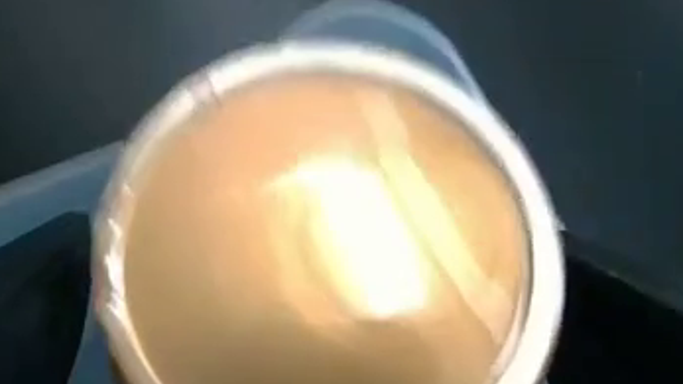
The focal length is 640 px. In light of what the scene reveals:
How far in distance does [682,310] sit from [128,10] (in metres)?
0.204

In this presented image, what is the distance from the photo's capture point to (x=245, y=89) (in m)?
0.086

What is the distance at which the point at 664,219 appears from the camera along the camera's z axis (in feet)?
0.674

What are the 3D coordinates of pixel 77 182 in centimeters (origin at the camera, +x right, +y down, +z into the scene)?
(-8.7, -0.3, 20.0)

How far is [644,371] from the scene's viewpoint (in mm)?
83

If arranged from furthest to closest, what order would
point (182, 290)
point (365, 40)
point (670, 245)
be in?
1. point (365, 40)
2. point (670, 245)
3. point (182, 290)

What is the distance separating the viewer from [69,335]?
0.310ft

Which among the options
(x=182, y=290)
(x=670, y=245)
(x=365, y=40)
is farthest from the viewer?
(x=365, y=40)

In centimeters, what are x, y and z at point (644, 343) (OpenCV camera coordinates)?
(3.5, 1.7, 8.3)

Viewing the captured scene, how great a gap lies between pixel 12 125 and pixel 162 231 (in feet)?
0.523

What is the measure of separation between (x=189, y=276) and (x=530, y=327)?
0.040 meters

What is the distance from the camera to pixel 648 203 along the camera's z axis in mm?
207

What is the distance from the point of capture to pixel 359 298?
0.259 ft

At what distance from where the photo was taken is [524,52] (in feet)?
0.736

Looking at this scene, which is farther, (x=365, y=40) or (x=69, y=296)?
(x=365, y=40)

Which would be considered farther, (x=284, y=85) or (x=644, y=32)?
(x=644, y=32)

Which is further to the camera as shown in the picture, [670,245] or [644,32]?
[644,32]

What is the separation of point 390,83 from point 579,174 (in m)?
0.138

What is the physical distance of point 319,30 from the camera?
0.738ft

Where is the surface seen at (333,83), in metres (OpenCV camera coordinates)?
(-0.001, -0.015, 0.087)

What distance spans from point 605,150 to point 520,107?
0.028 meters

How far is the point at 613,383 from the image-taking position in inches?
3.50

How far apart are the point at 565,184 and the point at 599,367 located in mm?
124
